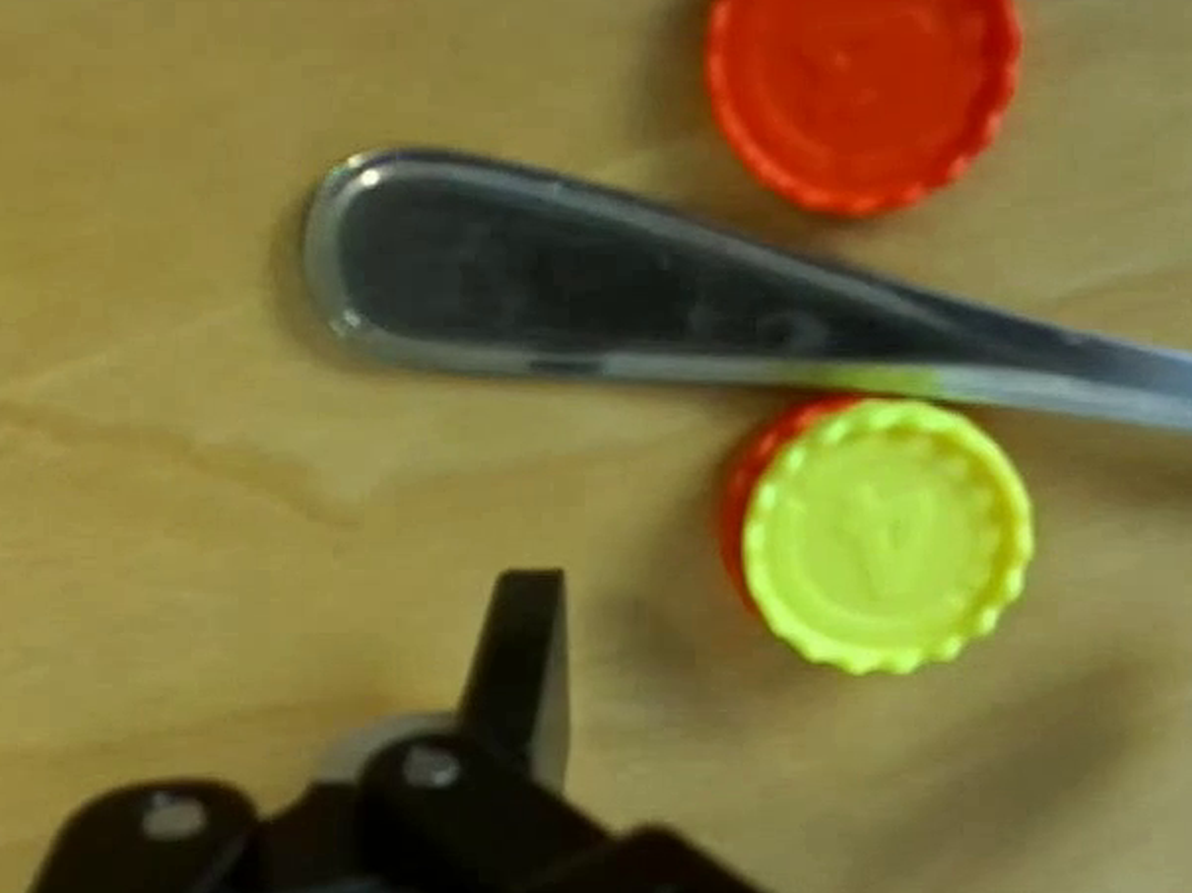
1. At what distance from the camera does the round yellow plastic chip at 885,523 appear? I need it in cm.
Close to 16.1cm.
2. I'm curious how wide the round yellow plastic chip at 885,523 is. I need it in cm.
3.2cm
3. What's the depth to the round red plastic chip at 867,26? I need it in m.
It's 0.145m away.
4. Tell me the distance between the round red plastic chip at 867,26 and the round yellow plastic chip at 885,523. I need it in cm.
Just about 5.3cm.
